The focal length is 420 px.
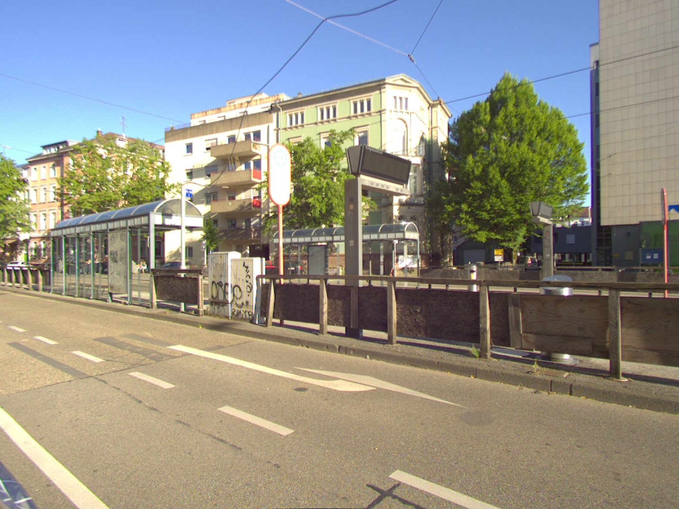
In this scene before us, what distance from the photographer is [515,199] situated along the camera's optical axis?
29234 millimetres

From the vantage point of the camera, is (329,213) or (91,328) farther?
(329,213)

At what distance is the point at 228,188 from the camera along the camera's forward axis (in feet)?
141

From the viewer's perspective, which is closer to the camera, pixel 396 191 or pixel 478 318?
pixel 478 318

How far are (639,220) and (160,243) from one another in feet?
183

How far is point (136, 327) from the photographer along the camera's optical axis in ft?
29.5

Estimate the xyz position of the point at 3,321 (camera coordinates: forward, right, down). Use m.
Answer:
(10.02, -8.18, 1.58)

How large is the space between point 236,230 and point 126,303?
92.9 ft

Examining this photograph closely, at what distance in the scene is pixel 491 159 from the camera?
31.1 m

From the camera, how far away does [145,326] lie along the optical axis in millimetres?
9016

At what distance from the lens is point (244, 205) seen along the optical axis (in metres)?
40.2

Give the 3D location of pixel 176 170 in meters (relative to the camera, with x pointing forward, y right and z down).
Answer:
(46.25, -18.04, -9.03)

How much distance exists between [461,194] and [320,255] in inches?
522

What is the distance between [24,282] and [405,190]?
63.7ft

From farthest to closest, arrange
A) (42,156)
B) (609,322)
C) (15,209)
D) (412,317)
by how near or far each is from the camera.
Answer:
(42,156), (15,209), (412,317), (609,322)

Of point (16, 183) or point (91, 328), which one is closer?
point (91, 328)

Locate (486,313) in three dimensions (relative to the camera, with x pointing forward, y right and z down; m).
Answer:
(5.52, 1.88, 0.73)

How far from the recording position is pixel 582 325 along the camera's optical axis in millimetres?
4911

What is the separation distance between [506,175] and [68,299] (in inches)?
1023

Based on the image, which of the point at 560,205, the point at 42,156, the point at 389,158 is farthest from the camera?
the point at 42,156

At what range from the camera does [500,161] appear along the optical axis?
28.9 m

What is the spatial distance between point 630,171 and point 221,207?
1380 inches

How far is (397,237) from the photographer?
61.6 ft
